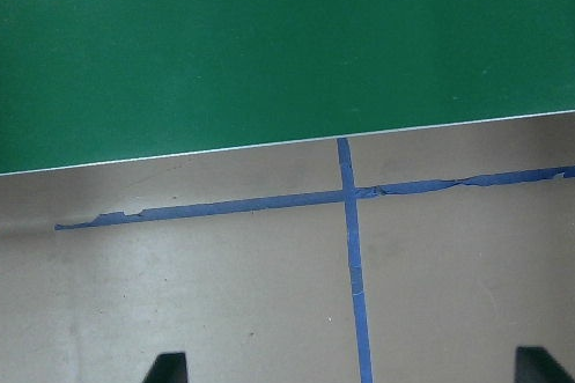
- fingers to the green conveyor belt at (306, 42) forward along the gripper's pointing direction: 9.4 inches.
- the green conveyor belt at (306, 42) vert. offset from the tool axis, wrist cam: 4.8 inches up.
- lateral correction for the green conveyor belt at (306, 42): 0.5 inches left.
